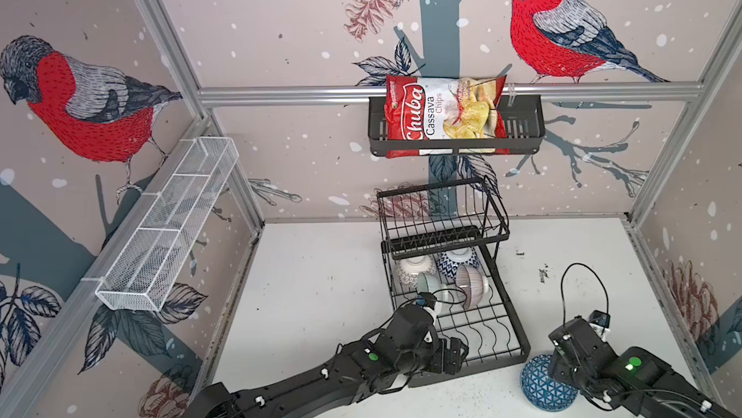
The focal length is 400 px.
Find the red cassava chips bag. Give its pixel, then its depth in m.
(417, 108), 0.890 m
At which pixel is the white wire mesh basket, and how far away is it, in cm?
(139, 274), 71.3 cm
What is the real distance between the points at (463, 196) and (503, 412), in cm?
59.8
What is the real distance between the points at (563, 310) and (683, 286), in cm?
63.5
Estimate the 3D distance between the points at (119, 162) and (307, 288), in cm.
50.0
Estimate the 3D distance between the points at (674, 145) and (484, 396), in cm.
82.1
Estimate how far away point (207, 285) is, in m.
1.018
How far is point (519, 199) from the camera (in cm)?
121.6
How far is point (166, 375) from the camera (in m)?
0.859
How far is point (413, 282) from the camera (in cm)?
102.9
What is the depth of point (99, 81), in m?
0.700
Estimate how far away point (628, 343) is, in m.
0.966
